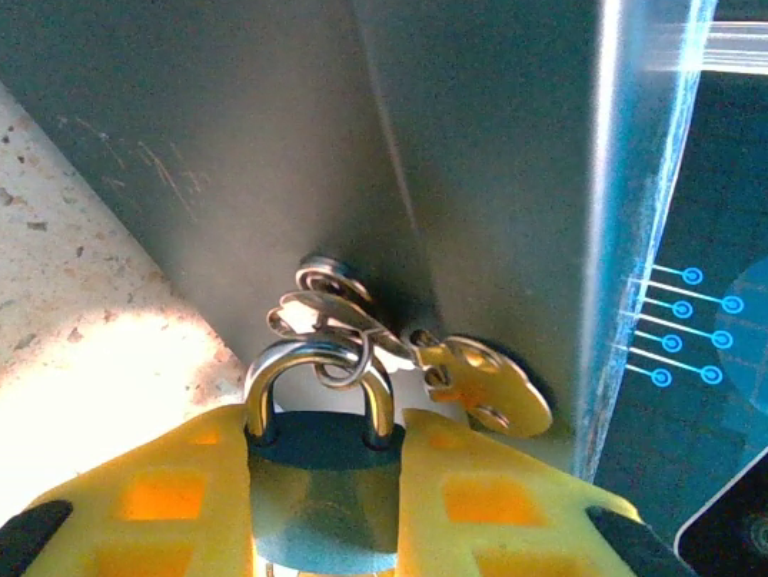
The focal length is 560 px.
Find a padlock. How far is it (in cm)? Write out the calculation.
Pixel: (323, 467)
Edge pixels: (249, 455), (399, 455)
Size in the image = 399 - 249 = 150 px
Actual size ~ 2.1 cm
Distance = focal length * actual size / size in the image = 560 * 2.1 / 150 = 7.8 cm
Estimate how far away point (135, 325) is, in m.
0.111
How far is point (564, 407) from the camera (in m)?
0.072
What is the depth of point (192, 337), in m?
0.125
